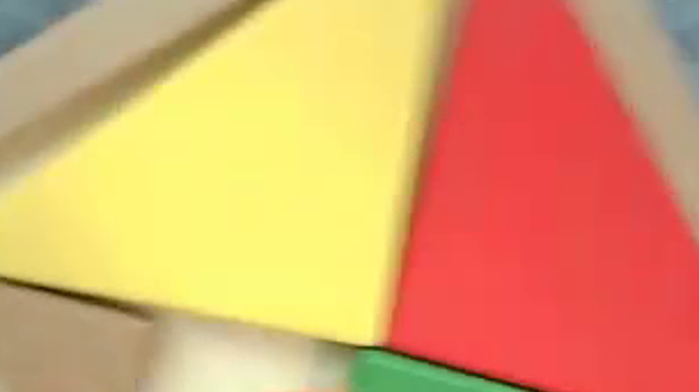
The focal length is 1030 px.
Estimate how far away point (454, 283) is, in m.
0.154
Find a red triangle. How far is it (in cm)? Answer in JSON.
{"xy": [558, 273], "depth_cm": 15.3}
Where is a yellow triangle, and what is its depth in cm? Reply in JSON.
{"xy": [241, 193], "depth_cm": 15.1}
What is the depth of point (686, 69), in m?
0.157
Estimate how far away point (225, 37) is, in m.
0.148
